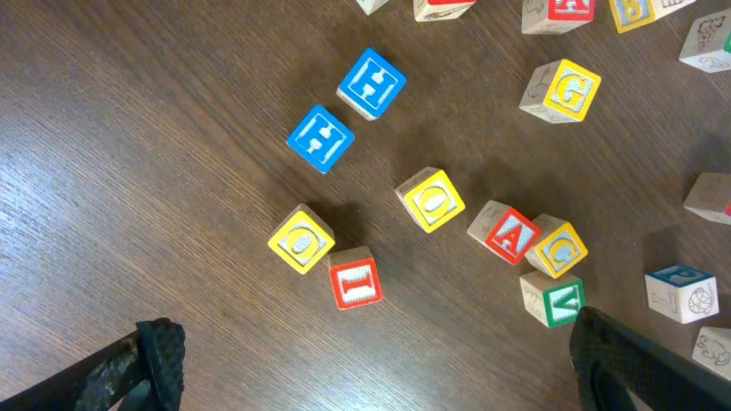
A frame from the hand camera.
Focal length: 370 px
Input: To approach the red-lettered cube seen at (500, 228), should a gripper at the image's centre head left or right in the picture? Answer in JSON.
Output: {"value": "right"}
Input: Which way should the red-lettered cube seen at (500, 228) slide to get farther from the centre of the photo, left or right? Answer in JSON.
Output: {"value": "right"}
